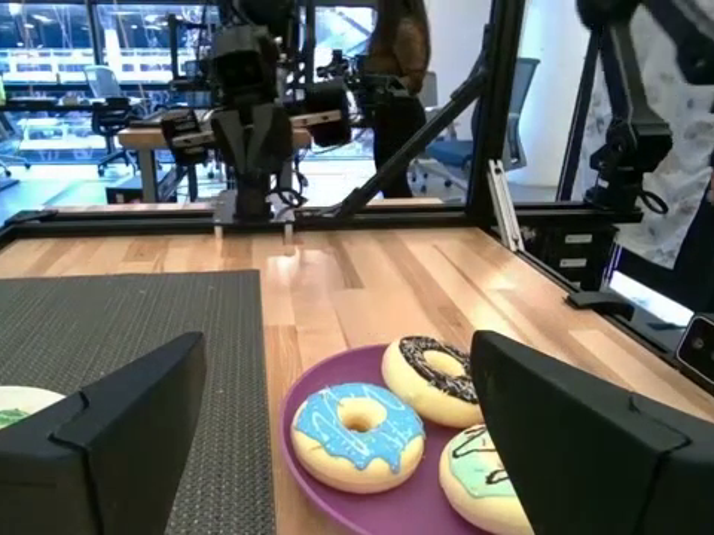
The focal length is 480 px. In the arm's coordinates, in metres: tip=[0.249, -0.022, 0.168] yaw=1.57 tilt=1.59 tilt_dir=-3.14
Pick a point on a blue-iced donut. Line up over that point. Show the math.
Blue-iced donut: at (359, 436)
Where the gripper would land: below the image
Offset right in the image ≈ 0.025 m
Offset up in the image ≈ 0.142 m
Image right, in the arm's axes = (cos(yaw), sin(yaw)) = (cos(1.57), sin(1.57)) = (0.001, 1.000)
Image up, in the arm's axes = (-sin(yaw), cos(yaw)) = (-1.000, 0.001)
Move = offset right * image right + offset up * image up = 0.025 * (0.001, 1.000) + 0.142 * (-1.000, 0.001) = (-0.142, 0.025) m
Target = tip + move = (0.249, -0.022) + (-0.142, 0.025) = (0.107, 0.003) m
Distance to move = sqrt((-0.142)^2 + 0.025^2) = 0.144 m
Lined up before moving (within 0.02 m)? 0.144 >= 0.02, so no
